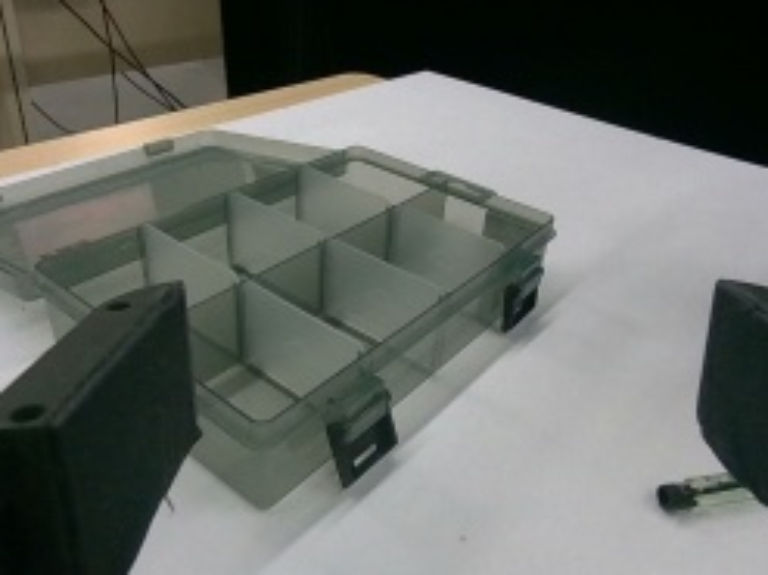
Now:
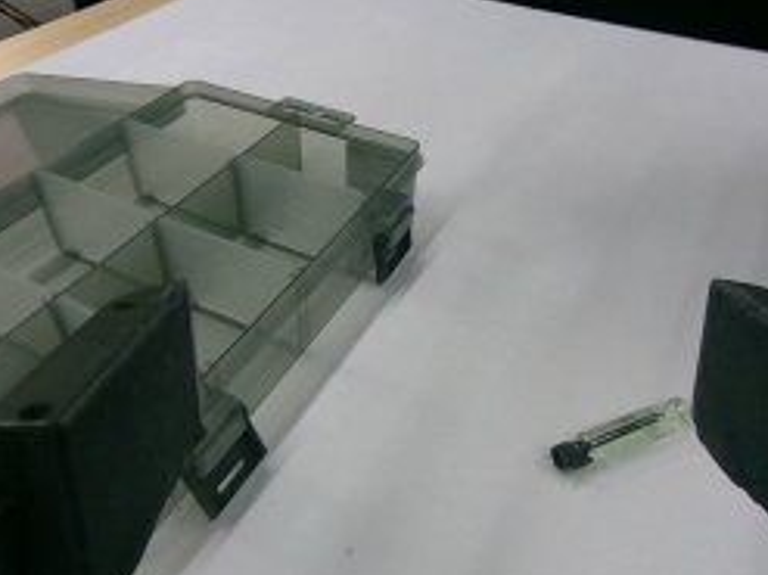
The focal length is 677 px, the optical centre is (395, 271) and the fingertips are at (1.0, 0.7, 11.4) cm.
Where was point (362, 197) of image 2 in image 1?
[502, 249]
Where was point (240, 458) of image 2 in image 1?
[374, 442]
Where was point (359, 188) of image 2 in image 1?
[500, 241]
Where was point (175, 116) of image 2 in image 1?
[340, 173]
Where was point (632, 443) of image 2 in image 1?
[736, 499]
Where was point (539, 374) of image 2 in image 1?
[648, 428]
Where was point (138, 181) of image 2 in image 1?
[303, 216]
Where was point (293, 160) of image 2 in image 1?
[437, 220]
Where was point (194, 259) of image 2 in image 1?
[350, 276]
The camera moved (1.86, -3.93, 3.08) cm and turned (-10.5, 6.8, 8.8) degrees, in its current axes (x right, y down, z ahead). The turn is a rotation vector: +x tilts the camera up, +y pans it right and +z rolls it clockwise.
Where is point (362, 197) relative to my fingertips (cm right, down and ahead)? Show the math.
In image 1: (502, 249)
Lens distortion: small
Without the rotation = (502, 249) rotated by (10.5, -6.8, -8.8) degrees = (408, 114)
Parallax in y = 114 - 197 = -83 px
Pixels from centre = 114 - 271 = -157 px
Depth = (focal length × move down - pixels from centre × move ahead) / parallax = (677 × (-3.93) - (-157) × 3.08) / (-83) = (-2660.61 - (-483.56)) / (-83) = -2177.05 / (-83) = 26.2 cm
Right of the camera = (x - centre x) × depth / focal length = (362 - 395) × 26.2 / 677 = -1.3 cm
Down from the camera = (y - centre y) × depth / focal length = (197 - 271) × 26.2 / 677 = -2.9 cm
Offset = (right, down, depth) - fingertips = (-1.3, -2.9, 26.2) - (1.0, 0.7, 11.4) = (-2.3, -3.6, 14.8) cm
Would closing now pinch that exact spot? no
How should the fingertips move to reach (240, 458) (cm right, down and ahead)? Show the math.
In image 1: (374, 442)
Lens distortion: small
Without the rotation = (374, 442) rotated by (10.5, -6.8, -8.8) degrees = (311, 323)
Parallax in y = 323 - 458 = -135 px
Pixels from centre = 323 - 271 = 52 px
Depth = (focal length × move down - pixels from centre × move ahead) / parallax = (677 × (-3.93) - 52 × 3.08) / (-135) = (-2660.61 - 160.16) / (-135) = -2820.77 / (-135) = 20.9 cm
Right of the camera = (x - centre x) × depth / focal length = (240 - 395) × 20.9 / 677 = -4.8 cm
Down from the camera = (y - centre y) × depth / focal length = (458 - 271) × 20.9 / 677 = 5.8 cm
Offset = (right, down, depth) - fingertips = (-4.8, 5.8, 20.9) - (1.0, 0.7, 11.4) = (-5.8, 5.1, 9.5) cm
Would closing now pinch that exact spot? no
